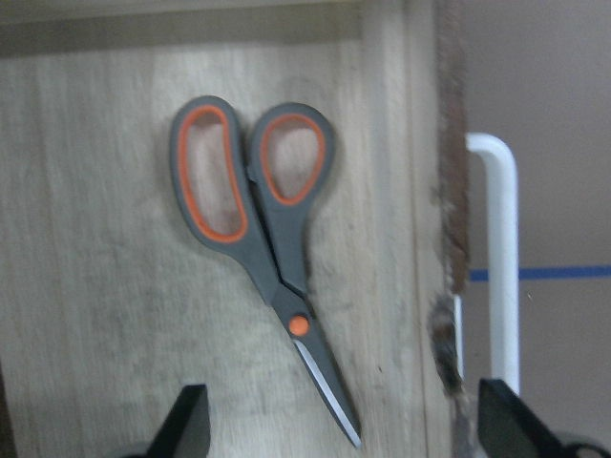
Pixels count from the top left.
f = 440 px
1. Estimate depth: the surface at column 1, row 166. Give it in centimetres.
20.5 centimetres
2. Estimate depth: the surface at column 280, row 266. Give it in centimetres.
21.9 centimetres
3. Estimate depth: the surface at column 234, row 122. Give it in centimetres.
20.7 centimetres
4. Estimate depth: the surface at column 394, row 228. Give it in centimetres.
20.0 centimetres
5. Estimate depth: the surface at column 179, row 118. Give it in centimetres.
20.6 centimetres
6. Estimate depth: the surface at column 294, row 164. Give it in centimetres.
21.7 centimetres
